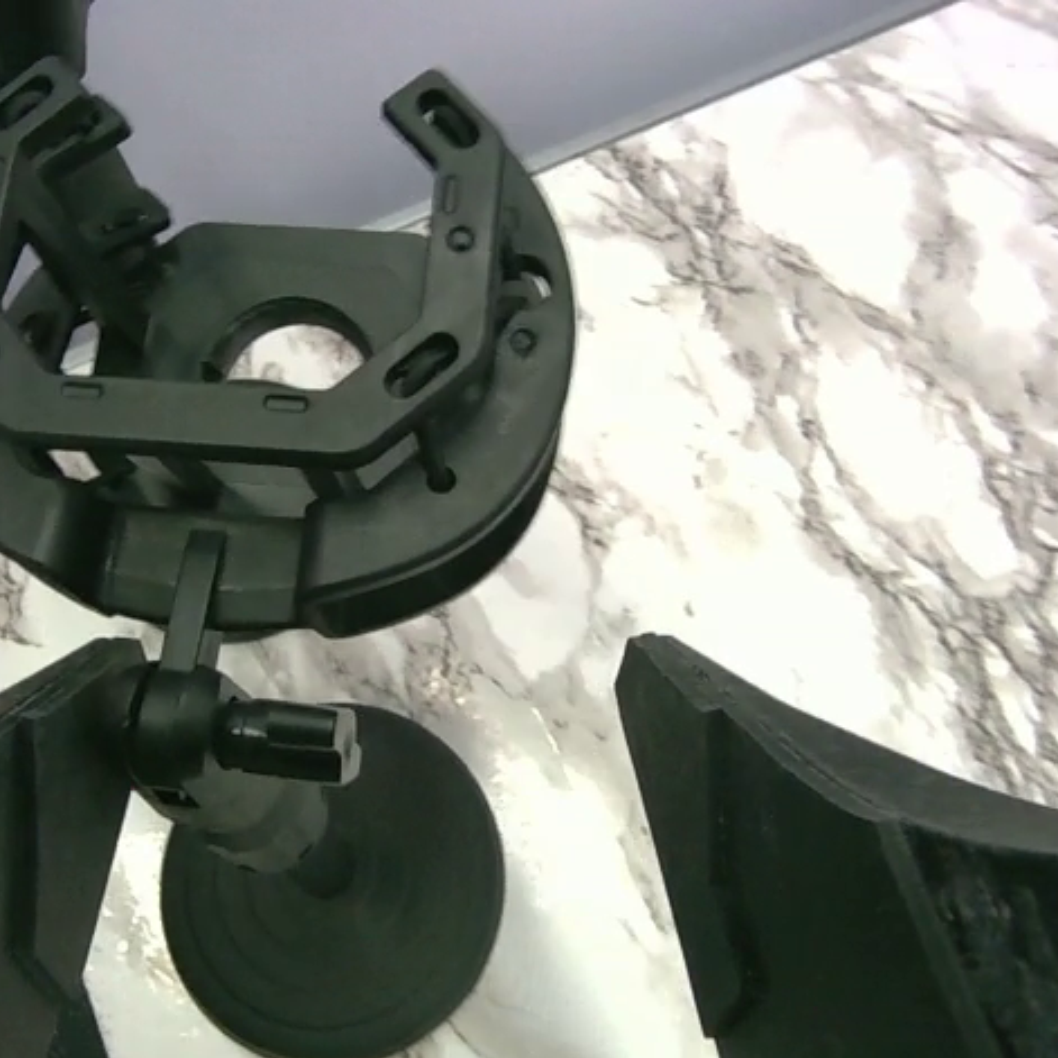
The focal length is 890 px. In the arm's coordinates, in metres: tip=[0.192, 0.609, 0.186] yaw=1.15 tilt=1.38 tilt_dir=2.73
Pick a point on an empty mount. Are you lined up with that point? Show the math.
Empty mount: pixel (371, 560)
Spot straight below the gripper: (383, 660)
Gap right in the image ≈ 0.000 m
Gap up in the image ≈ 0.004 m
Image right, in the arm's axes = (cos(yaw), sin(yaw)) = (cos(1.15), sin(1.15)) = (0.408, 0.913)
Image up, in the arm's axes = (-sin(yaw), cos(yaw)) = (-0.913, 0.408)
Move = gap right × image right + gap up × image up = 0.000 × (0.408, 0.913) + 0.004 × (-0.913, 0.408) = (-0.004, 0.002) m
New position = tip + move = (0.192, 0.609) + (-0.004, 0.002) = (0.188, 0.611) m
Distance to move = √((-0.004)² + 0.002²) = 0.004 m
Lined up (within 0.02 m)? 0.004 < 0.02, so yes
